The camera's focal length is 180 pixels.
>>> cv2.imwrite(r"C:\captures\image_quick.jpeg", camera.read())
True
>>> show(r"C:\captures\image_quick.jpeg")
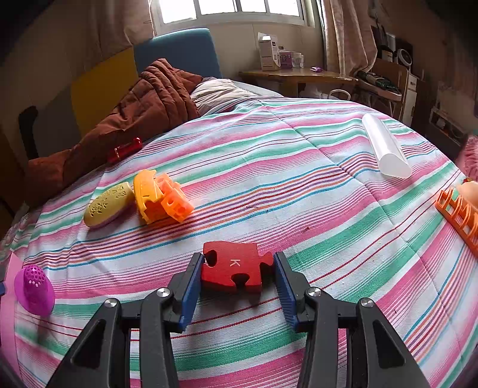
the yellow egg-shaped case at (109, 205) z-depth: 0.164 m
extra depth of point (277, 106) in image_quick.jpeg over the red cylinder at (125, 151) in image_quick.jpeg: 0.062 m
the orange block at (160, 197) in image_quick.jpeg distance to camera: 0.158 m
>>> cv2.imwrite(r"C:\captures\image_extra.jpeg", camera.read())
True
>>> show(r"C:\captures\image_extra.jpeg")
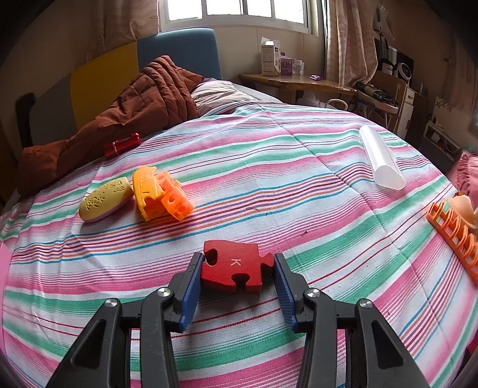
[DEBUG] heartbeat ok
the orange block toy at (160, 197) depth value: 0.155 m
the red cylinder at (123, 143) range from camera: 0.261 m
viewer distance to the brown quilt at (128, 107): 0.301 m
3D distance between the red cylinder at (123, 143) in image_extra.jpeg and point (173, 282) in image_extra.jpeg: 0.286 m
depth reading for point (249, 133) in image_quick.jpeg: 0.260 m
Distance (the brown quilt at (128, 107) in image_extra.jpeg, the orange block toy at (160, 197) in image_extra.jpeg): 0.302 m
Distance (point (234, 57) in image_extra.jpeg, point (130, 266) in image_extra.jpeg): 1.238 m
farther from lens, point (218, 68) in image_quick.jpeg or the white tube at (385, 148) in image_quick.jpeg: point (218, 68) in image_quick.jpeg
